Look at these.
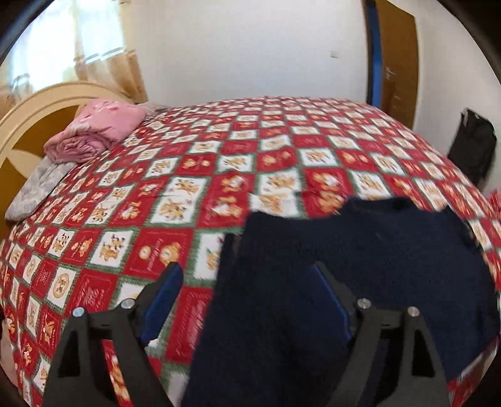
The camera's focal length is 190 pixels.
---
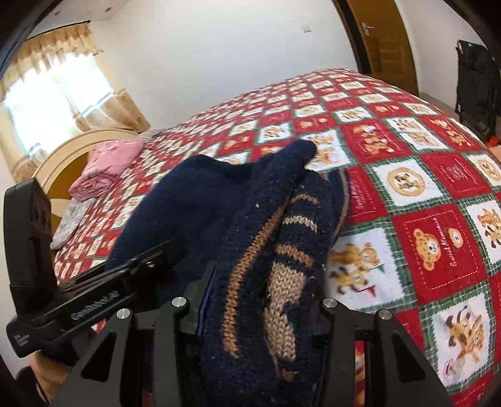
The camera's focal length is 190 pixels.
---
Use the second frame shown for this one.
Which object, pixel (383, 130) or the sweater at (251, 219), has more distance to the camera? Pixel (383, 130) is the farther one.
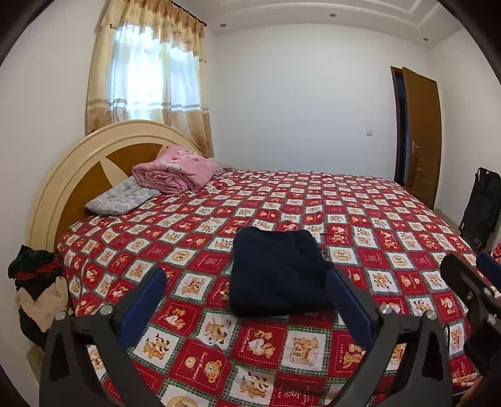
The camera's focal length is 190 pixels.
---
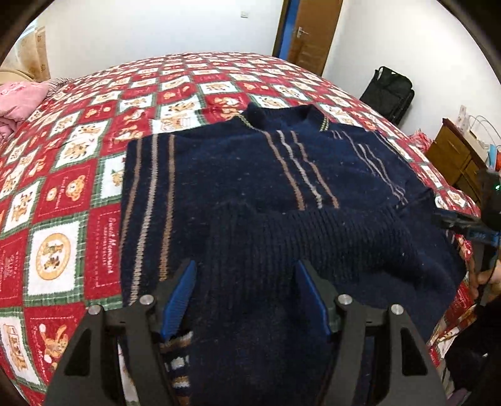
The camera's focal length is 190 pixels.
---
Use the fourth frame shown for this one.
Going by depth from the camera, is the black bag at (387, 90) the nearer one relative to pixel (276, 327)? nope
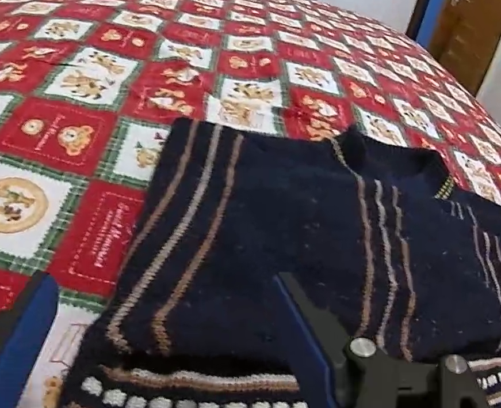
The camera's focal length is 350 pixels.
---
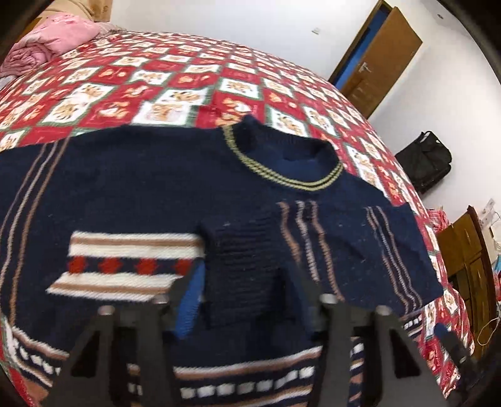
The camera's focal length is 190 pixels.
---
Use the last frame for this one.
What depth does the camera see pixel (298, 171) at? I'd estimate 20.2 cm.
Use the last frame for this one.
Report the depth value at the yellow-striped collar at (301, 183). The camera is 19.3 cm from the yellow-striped collar at (301, 183).
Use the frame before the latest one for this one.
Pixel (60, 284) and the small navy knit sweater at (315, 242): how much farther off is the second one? My estimate is 5.4 cm.
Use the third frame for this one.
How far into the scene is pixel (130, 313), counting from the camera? I'd say 6.5 cm.
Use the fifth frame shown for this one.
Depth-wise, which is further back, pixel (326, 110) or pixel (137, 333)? I'd go with pixel (326, 110).
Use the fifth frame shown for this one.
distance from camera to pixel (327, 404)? Approximately 7.1 cm.
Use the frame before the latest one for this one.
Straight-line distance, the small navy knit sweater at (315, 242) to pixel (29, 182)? It comes to 20.2 cm.
